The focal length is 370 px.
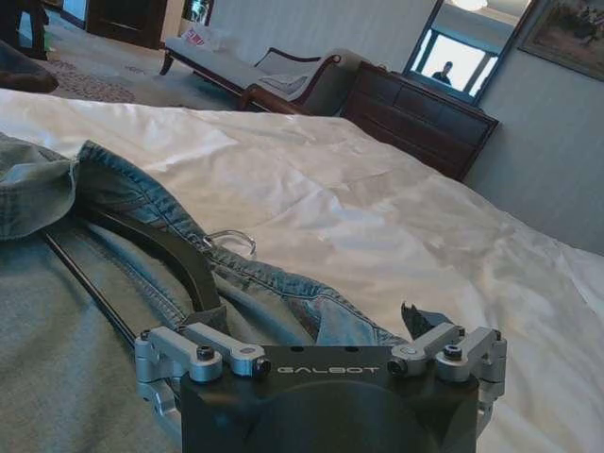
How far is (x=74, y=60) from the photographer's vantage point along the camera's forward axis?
9.896 feet

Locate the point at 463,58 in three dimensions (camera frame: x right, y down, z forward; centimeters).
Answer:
(135.6, -139.4, 298.6)

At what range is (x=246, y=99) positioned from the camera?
6.120 feet

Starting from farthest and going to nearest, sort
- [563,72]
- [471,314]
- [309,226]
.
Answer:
[563,72], [309,226], [471,314]

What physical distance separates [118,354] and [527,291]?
73.2cm

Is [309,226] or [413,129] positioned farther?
[413,129]

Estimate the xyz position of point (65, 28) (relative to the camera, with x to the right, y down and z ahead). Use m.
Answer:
(-2.425, -2.095, 3.827)

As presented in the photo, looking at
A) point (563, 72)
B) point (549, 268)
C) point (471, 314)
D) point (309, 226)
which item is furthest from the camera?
point (563, 72)

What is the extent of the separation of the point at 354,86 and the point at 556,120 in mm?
1566

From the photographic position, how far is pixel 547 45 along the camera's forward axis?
2.715 meters

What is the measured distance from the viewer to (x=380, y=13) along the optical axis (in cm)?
323.2

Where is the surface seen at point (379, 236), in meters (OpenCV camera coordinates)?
(0.153, 0.014, 0.688)

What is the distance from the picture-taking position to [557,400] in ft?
1.554

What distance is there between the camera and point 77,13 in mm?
3998

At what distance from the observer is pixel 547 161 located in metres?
2.880

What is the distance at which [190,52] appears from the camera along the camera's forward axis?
3.444m

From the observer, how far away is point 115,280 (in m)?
0.390

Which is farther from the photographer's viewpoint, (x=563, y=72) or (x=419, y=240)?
(x=563, y=72)

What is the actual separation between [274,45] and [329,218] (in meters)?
3.642

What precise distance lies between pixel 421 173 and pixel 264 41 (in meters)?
3.160

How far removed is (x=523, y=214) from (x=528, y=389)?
301.9cm

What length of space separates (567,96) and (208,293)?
10.878 ft

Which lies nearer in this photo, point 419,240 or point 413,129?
point 419,240
